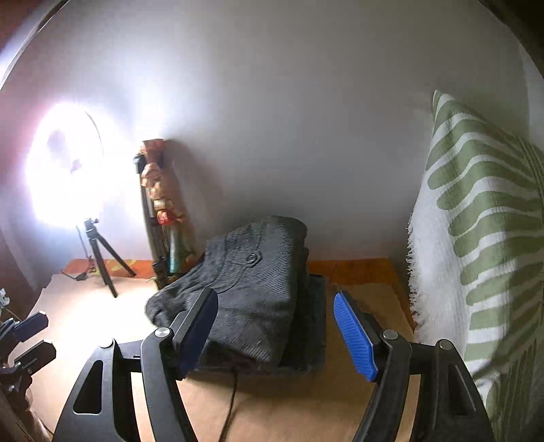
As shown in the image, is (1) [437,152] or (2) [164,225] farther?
(2) [164,225]

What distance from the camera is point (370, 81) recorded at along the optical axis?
27.0 cm

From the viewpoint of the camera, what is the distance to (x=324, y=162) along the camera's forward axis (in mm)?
363

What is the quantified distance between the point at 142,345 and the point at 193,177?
390mm

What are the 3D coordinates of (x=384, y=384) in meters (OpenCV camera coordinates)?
(0.033, 0.045, 0.045)

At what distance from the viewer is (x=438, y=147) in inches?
10.20

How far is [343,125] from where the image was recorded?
1.059ft

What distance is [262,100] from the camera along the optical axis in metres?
0.309

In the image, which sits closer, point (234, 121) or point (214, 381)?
point (214, 381)

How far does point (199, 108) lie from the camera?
31.6 centimetres

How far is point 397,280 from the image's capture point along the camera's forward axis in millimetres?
413

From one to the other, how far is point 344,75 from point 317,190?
232 mm

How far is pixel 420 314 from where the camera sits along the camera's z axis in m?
0.288

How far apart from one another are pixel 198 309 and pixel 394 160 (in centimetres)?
41.3

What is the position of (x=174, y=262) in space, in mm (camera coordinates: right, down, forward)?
(-211, 56, 406)

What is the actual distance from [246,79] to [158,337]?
1.256 feet

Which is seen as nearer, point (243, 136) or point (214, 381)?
point (214, 381)

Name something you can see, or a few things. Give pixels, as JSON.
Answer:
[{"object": "green-and-white leaf-patterned cushion", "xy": [482, 237]}]
